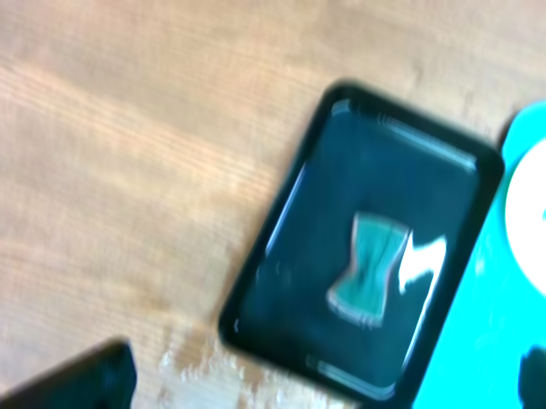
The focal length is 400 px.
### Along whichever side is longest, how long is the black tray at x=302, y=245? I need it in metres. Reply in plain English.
In the real world, the longest dimension of the black tray at x=302, y=245 is about 0.279 metres.

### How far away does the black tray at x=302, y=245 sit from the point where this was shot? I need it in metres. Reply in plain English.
The range from the camera to the black tray at x=302, y=245 is 0.393 metres.

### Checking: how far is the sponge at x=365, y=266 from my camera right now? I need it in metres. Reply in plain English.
The range from the camera to the sponge at x=365, y=266 is 0.392 metres.

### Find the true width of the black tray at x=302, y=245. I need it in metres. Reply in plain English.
The true width of the black tray at x=302, y=245 is 0.192 metres.

